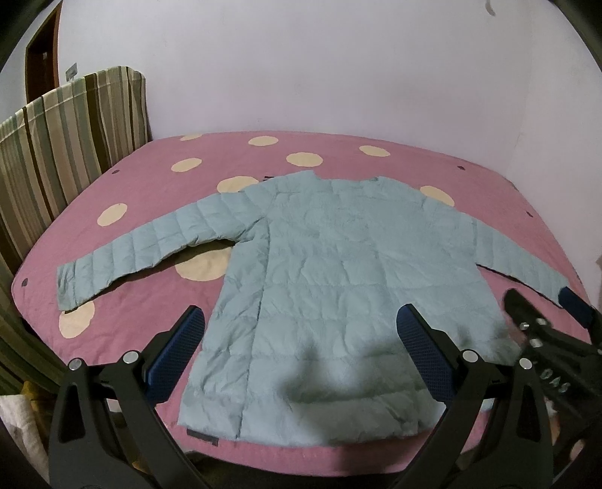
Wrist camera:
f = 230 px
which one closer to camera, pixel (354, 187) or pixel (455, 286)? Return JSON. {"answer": "pixel (455, 286)"}
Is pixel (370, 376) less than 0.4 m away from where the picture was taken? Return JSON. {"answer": true}
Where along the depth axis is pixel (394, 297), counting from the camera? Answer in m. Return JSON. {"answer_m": 0.296}
